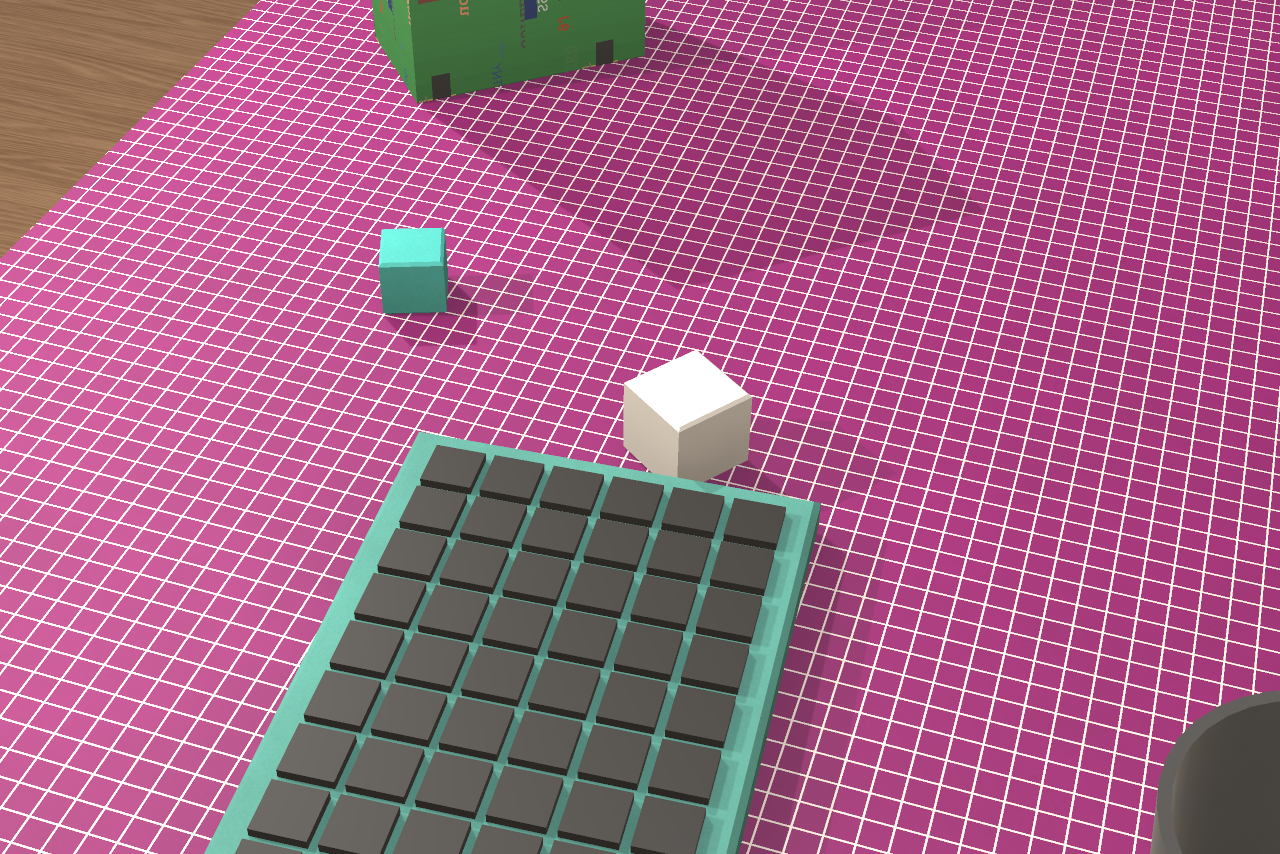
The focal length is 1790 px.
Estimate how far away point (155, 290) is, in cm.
64.5
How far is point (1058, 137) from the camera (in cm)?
72.8
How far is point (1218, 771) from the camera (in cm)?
39.7
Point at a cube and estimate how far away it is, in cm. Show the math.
Pixel: (687, 419)
Opposite edges: (624, 414), (750, 417)
Apparent span = √((750 - 624)² + (417 - 414)²) = 126 px
True span ≈ 4.0 cm
Depth = focal length · true span / apparent span = 1790 · 4.0 / 126 = 56.8 cm
